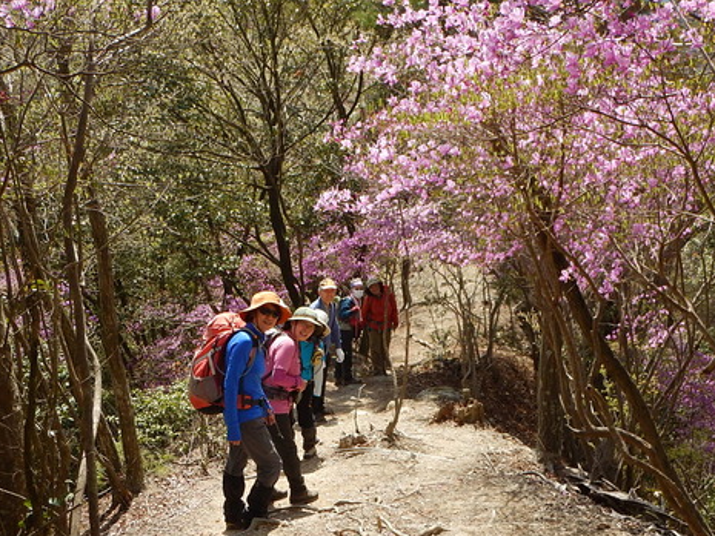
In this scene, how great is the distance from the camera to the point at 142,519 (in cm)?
845

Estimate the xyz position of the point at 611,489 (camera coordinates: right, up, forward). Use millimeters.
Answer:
(2403, -2097, 8525)

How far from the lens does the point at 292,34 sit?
16.3 m

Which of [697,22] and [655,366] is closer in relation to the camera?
[697,22]

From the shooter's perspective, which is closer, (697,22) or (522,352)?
(697,22)

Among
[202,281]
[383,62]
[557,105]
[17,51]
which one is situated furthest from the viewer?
[202,281]

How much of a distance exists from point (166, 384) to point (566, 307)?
30.5 feet

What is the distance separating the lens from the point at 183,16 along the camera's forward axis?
12498mm

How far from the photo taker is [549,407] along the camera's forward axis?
33.8 ft

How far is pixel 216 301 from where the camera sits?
1949cm

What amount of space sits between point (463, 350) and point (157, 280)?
23.3ft

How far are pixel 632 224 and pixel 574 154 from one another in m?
0.93

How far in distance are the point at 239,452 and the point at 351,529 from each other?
1013 mm

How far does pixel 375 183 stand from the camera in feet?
42.2

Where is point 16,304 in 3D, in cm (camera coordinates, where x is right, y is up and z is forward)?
(-154, -17, 409)

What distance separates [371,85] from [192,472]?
999 centimetres

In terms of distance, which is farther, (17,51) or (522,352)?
(522,352)

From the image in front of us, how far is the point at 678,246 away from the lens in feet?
26.1

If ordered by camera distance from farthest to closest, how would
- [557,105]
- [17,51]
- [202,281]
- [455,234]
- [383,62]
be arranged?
1. [202,281]
2. [455,234]
3. [383,62]
4. [557,105]
5. [17,51]

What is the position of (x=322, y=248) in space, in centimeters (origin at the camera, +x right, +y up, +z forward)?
(-72, 41, 1853)

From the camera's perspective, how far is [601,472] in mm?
8924

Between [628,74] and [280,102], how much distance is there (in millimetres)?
9871

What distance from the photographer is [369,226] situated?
53.9 feet
